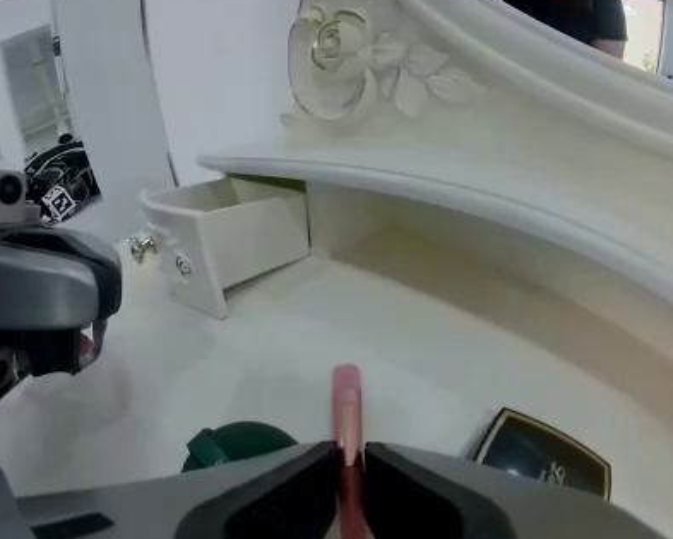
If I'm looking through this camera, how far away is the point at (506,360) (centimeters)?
The point at (506,360) is at a depth of 13.5 centimeters.
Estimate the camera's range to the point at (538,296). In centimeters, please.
Measured from the camera, the point at (538,296) is 18.2 centimeters away.
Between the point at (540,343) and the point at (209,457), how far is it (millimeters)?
The distance separating the point at (209,457) and the point at (540,343) is roughly 207 millimeters.
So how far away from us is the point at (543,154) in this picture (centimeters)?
From the lens, the point at (543,154) is about 15.9 centimeters away.
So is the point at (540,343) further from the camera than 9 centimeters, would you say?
Yep.
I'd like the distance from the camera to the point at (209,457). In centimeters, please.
The range from the camera to the point at (209,457) is 8.9 centimeters.
